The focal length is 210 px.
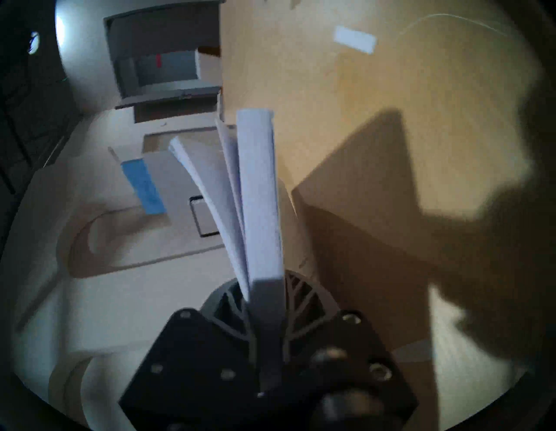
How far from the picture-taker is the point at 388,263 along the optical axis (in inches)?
5.56

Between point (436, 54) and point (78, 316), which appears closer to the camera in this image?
point (436, 54)

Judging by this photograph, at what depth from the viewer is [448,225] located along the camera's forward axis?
0.310 feet

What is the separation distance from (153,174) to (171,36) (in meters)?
3.884

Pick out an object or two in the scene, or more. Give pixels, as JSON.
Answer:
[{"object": "pages", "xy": [241, 192]}]

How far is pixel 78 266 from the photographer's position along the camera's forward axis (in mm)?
1495

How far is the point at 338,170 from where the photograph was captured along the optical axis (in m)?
0.176

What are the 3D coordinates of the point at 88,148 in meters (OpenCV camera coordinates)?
(-2.637, -0.941, 2.603)

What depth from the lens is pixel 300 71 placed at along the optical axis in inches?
7.84

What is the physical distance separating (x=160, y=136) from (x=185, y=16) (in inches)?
151.05

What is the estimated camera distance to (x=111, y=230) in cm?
175.1

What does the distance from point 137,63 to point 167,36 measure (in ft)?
8.104

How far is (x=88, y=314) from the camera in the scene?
1109mm

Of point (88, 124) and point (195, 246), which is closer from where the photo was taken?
point (195, 246)

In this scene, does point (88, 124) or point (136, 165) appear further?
point (88, 124)

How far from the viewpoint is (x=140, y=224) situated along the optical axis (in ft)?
5.960

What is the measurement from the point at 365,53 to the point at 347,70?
20 millimetres

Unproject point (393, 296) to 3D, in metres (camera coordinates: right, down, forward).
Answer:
(0.085, 0.059, 0.140)
